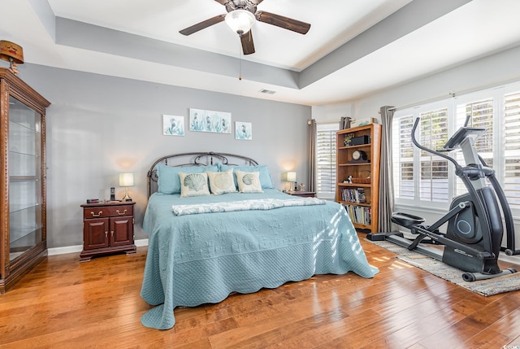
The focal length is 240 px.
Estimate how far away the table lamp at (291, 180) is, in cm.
468.4
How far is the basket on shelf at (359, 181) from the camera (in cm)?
452.0
